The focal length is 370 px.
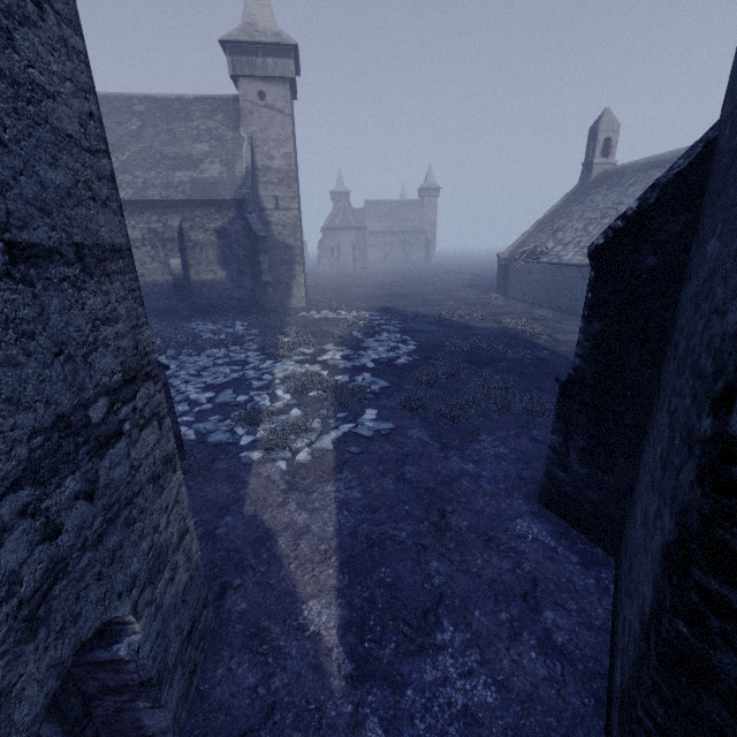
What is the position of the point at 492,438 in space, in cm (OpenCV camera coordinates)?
(277, 156, 823)

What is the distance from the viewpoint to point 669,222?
12.8 feet

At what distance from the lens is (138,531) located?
2805 mm

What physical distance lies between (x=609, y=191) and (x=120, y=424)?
3043 centimetres

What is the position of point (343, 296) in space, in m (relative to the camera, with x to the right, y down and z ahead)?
(-2.13, -6.20, 31.73)

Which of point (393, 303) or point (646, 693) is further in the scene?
point (393, 303)

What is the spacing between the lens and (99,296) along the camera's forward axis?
2.48 m

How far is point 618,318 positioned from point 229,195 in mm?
22439

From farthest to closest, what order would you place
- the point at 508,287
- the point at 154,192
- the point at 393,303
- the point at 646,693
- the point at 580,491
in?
the point at 508,287 → the point at 393,303 → the point at 154,192 → the point at 580,491 → the point at 646,693

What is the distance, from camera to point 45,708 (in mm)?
1852

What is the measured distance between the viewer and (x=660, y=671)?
208cm

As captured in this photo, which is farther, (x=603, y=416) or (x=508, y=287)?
(x=508, y=287)

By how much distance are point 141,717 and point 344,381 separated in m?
9.07

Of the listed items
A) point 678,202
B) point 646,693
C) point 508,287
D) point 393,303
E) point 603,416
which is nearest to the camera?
point 646,693

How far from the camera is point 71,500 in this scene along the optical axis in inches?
83.4

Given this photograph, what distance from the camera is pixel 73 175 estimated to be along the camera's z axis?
2287 mm

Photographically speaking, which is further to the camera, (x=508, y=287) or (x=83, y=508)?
(x=508, y=287)

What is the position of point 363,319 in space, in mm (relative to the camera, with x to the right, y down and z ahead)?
(-292, -2760, 20781)

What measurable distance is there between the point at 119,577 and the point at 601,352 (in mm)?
5497

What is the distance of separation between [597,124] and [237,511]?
3452cm

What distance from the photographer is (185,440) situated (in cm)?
843

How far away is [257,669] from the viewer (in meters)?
3.82

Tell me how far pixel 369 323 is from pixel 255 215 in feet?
31.7
